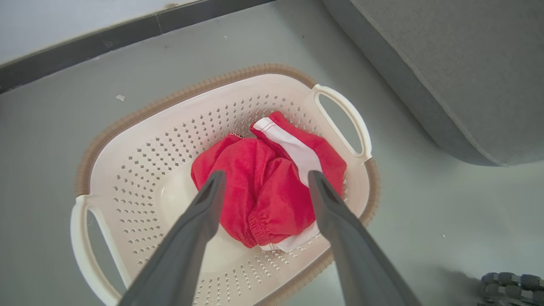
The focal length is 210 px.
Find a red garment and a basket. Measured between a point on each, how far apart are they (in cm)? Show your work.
Red garment: at (267, 213), depth: about 26.5 cm
Basket: at (134, 187), depth: about 27.0 cm
Difference in the image plane: about 17.5 cm
Depth difference = 27.0 - 26.5 = 0.5 cm
Straight-line distance = sqrt(difference in the image plane^2 + depth difference^2) = sqrt(17.5^2 + 0.5^2) = 17.5 cm
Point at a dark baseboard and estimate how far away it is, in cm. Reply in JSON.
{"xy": [185, 15], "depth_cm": 43.0}
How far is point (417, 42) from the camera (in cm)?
34.1
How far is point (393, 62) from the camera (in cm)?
39.9
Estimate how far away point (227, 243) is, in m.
0.33
